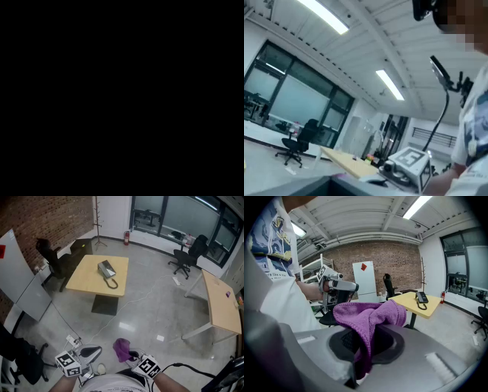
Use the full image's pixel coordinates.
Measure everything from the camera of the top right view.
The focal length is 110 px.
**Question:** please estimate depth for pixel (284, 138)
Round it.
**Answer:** Looks like 1.8 meters.

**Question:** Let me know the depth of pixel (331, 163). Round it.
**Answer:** It's about 2.9 meters away.

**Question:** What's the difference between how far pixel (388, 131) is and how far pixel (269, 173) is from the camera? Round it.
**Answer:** Roughly 4.2 meters.

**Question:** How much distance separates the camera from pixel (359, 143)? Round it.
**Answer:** Looks like 3.7 meters.

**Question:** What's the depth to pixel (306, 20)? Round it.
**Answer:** 1.9 meters from the camera.

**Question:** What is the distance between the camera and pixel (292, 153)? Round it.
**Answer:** I'd say 1.8 meters.

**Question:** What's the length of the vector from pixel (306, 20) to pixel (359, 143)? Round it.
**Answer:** Roughly 3.7 meters in a straight line.

